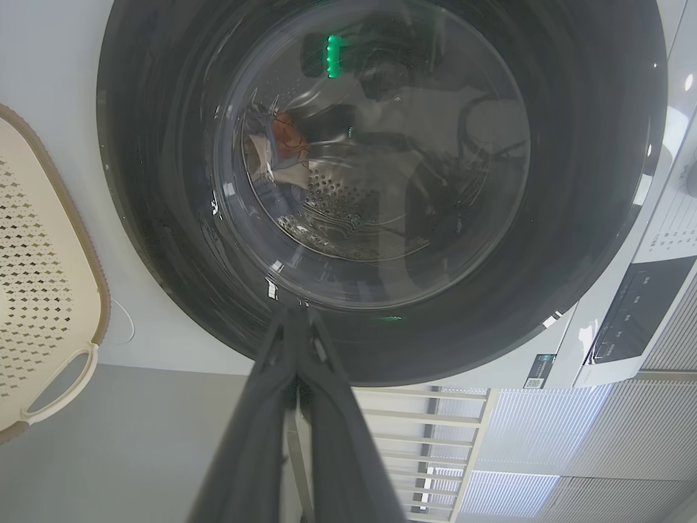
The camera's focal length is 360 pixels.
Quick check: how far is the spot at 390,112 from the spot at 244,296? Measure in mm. 238
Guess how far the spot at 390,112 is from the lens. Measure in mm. 331
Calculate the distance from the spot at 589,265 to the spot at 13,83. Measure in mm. 559
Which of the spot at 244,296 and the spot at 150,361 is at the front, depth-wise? spot at 244,296
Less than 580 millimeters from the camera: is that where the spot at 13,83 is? Yes
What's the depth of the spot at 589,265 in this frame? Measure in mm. 316
